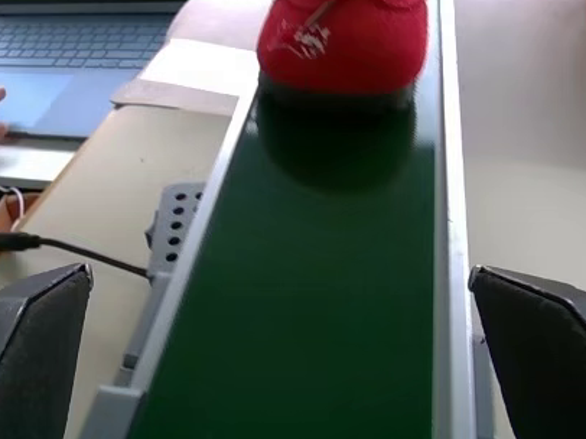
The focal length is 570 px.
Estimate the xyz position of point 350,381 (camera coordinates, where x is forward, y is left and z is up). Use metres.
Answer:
(0.142, -0.014, -0.041)

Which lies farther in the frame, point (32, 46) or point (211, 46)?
point (32, 46)

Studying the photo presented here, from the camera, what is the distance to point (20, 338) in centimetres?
6.9

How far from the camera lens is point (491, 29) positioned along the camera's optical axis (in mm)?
441

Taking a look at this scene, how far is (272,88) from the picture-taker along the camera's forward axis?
0.24 m

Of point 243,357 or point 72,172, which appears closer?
point 243,357

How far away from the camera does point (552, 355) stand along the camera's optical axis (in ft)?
0.27

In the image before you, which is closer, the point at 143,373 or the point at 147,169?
the point at 143,373

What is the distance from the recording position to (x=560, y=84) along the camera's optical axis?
1.256 feet

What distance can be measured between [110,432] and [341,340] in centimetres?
6.5

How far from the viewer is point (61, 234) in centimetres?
30.4

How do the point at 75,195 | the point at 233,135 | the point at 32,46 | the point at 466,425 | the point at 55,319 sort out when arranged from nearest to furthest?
the point at 55,319, the point at 466,425, the point at 233,135, the point at 75,195, the point at 32,46

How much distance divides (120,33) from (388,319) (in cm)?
61.6

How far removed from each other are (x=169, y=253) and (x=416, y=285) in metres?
0.12

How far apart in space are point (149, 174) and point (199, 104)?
0.07 meters

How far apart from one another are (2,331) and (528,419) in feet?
0.25

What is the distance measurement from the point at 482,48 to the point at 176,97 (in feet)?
0.71

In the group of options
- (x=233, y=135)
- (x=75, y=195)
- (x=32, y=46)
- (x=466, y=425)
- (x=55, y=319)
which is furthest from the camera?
(x=32, y=46)

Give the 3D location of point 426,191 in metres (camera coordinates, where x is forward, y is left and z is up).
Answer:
(0.195, -0.044, 0.009)

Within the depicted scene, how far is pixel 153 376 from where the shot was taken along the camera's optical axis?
5.96 inches

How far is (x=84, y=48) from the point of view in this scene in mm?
653

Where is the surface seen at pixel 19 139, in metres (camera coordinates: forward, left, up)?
(0.541, 0.269, 0.080)

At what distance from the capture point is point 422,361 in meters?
0.15
